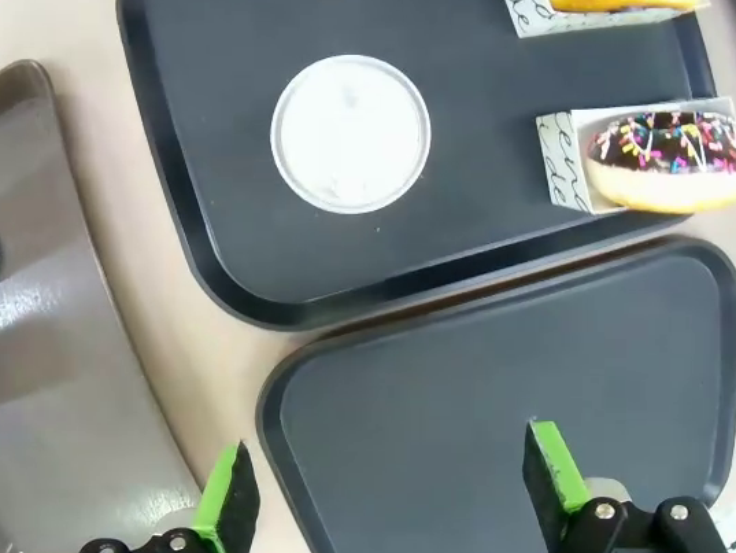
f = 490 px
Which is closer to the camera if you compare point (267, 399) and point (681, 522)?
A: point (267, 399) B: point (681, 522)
B
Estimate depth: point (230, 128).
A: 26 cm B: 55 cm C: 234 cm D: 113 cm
A
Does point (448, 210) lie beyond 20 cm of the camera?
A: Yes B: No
A
